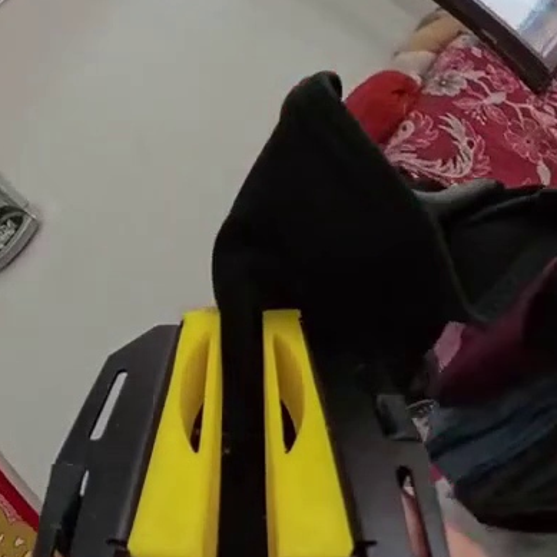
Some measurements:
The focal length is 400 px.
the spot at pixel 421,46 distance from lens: 143cm.
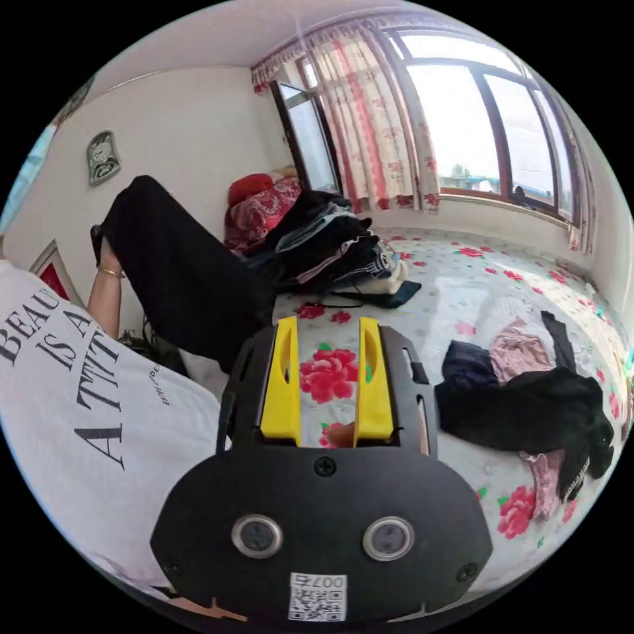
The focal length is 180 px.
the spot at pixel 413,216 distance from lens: 168cm.
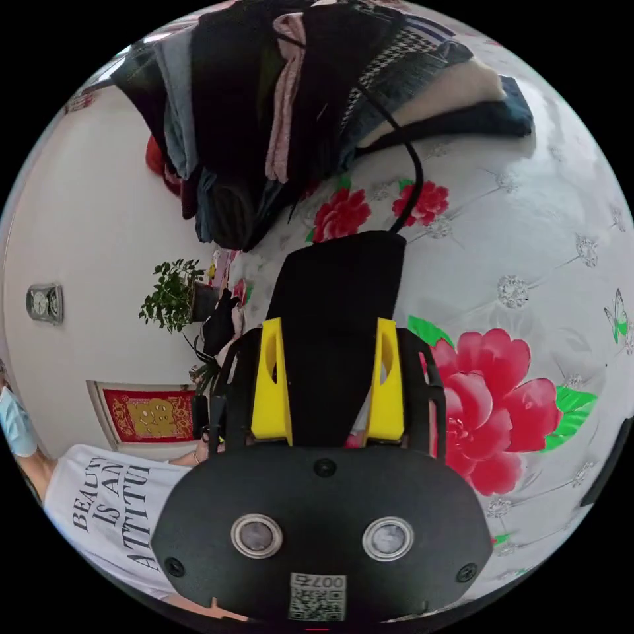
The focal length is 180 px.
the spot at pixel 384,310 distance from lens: 23cm.
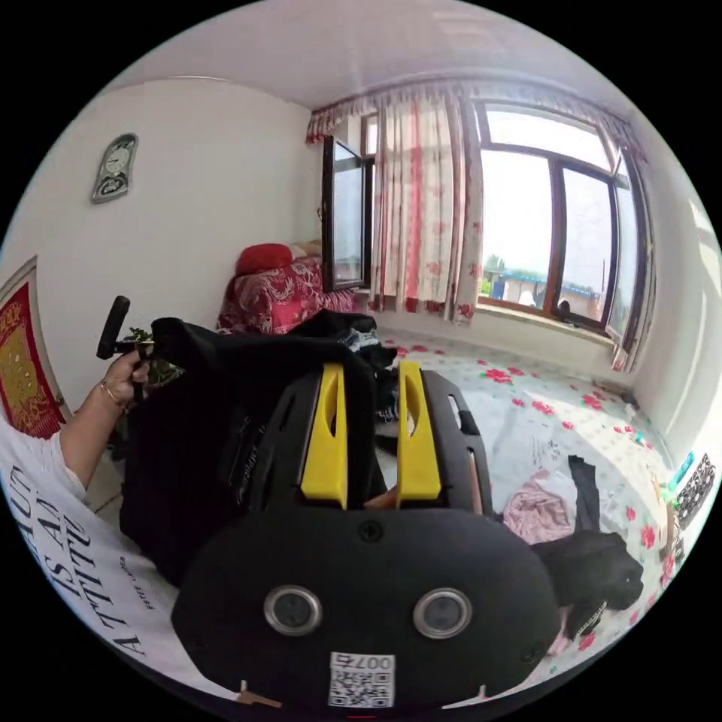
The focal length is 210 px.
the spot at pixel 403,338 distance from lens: 218cm.
